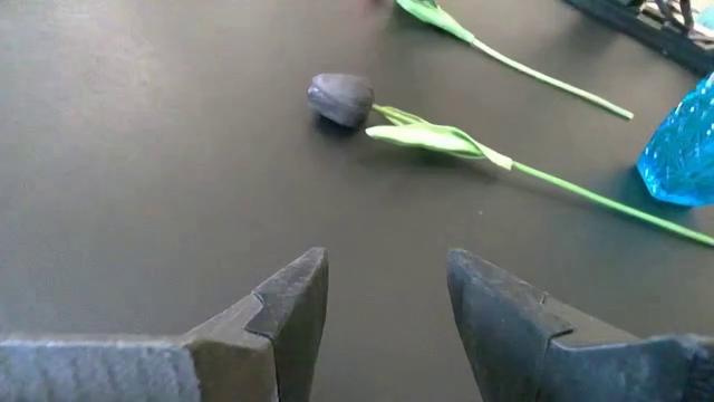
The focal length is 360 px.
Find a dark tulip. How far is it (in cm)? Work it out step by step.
Location: (340, 94)
Opposite edges: (310, 87), (370, 107)
Size in pixels = sqrt((370 - 310)**2 + (107 - 87)**2) = 63 px
Actual size ~ 4.1 cm
Distance = focal length * actual size / size in pixels = 360 * 4.1 / 63 = 23.4 cm
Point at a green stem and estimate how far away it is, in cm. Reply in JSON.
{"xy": [690, 233], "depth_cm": 27.2}
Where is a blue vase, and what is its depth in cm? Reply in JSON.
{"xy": [675, 163], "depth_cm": 27.2}
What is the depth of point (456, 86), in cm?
32.1
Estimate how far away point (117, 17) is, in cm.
27.6
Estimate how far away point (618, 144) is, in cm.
32.6
